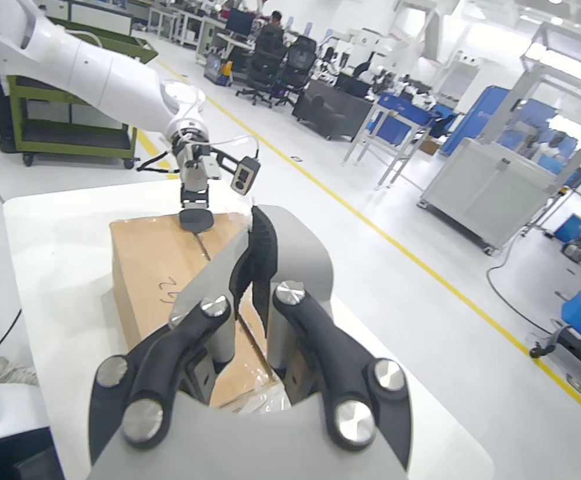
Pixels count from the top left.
1. Find the difference in distance from the camera, the spot at <131, 152> versus the spot at <75, 58>. Use m.
approximately 1.292 m
2. Am I right that the spot at <82, 376> is closer to the camera than the spot at <236, 357>, or not? (Y/N)
N
3. How far away does the spot at <261, 353> sit from the point where this was shot? Use m.
approximately 0.343 m
4. What distance separates the spot at <364, 113> from the camera? Use m.
approximately 3.781 m
5. Range to the spot at <242, 181>? Use m.
approximately 0.506 m
6. Measure the spot at <236, 357> to the spot at <75, 58>, straight line. Use m.
approximately 0.461 m
